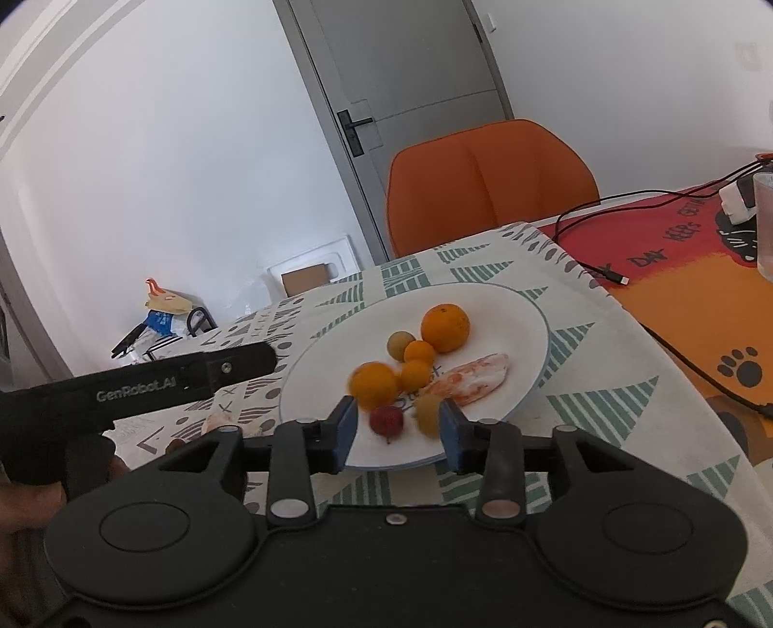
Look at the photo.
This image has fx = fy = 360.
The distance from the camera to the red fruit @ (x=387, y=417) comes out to 9.1 inches.
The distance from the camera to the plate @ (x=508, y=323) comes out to 10.6 inches.
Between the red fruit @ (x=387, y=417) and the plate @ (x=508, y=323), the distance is 4.6 inches.
